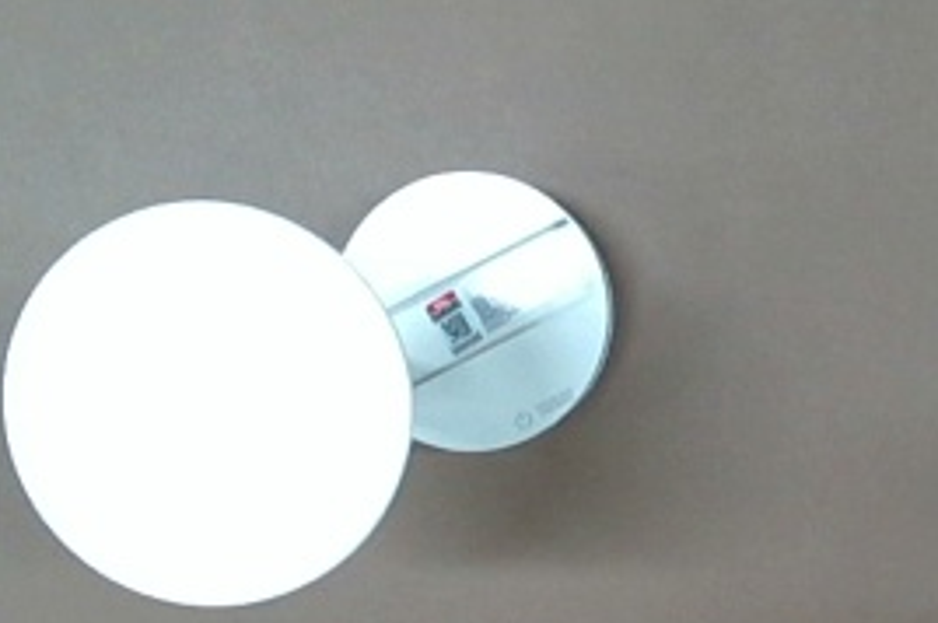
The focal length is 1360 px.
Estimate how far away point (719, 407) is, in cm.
60.6
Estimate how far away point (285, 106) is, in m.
0.597
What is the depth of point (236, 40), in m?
0.594
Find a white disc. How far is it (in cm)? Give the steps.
Position in the image: (208, 400)
Endpoints: (114, 221), (296, 585)
Size in the image = sqrt((296 - 114)^2 + (585 - 221)^2) = 407 px
True size: about 11.6 cm
Distance from the camera = focal length * true size / size in the image = 1360 * 11.6 / 407 = 38.8 cm
